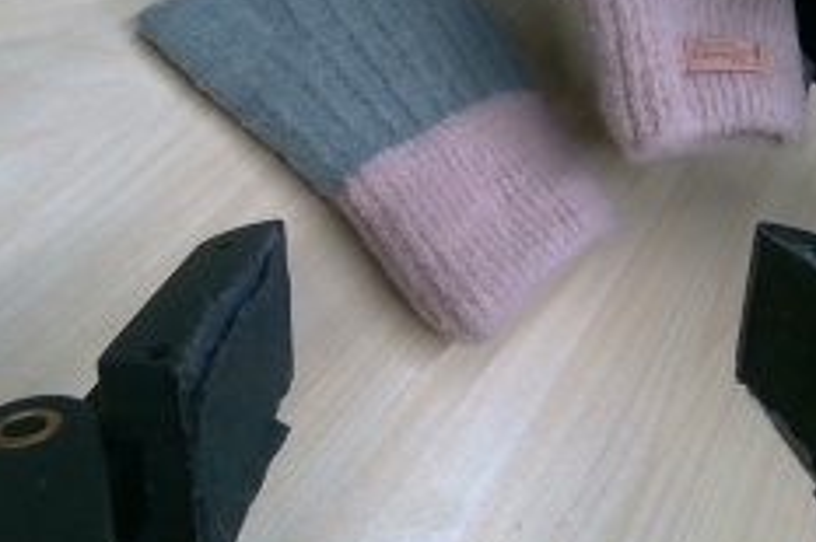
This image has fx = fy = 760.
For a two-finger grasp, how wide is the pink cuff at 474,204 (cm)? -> 5.1 cm
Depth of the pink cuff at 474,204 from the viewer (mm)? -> 198 mm
